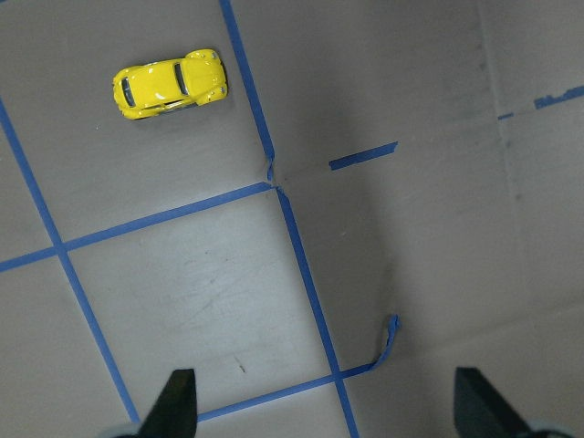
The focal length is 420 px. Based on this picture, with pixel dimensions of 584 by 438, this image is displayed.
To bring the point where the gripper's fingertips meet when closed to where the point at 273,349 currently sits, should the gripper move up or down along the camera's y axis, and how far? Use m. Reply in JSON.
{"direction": "down", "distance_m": 0.092}

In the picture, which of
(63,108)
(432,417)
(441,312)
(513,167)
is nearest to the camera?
(63,108)

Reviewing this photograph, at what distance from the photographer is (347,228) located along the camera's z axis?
1.512 feet

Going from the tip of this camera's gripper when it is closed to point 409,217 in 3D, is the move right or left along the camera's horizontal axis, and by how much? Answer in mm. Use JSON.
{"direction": "right", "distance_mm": 112}

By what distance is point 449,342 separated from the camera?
0.499 meters

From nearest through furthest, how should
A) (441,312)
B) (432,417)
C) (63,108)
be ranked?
(63,108), (441,312), (432,417)

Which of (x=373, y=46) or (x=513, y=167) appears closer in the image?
(x=373, y=46)

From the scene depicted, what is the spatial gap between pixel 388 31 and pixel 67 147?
1.124 ft

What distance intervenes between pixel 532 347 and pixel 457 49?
0.357m

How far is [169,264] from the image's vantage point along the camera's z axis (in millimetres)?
458

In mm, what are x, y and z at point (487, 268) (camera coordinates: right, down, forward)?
(218, 57, 480)

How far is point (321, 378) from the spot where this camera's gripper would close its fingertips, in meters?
0.364

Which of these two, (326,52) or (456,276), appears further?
(456,276)

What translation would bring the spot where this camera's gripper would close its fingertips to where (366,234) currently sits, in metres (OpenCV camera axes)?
(0.065, -0.041, 0.303)

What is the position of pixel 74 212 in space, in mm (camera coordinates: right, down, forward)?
(-231, -7, 440)

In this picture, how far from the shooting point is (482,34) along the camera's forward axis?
16.68 inches

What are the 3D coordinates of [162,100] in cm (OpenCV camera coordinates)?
(-12.3, -10.9, 39.1)

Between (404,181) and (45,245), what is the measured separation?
0.388 m

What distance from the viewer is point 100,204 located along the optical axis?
440 mm

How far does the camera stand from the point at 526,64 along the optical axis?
1.419 ft

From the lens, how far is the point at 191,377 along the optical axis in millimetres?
139

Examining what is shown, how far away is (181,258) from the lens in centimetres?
45.8

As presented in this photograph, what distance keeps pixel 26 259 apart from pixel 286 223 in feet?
0.920

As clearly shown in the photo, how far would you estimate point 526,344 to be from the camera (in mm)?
505

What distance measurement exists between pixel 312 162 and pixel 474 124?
175 mm

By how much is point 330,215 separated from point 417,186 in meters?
0.098
